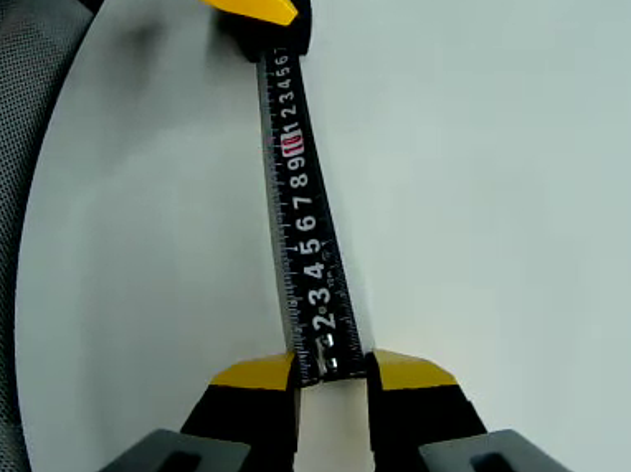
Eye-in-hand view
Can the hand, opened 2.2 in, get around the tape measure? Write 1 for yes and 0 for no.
1
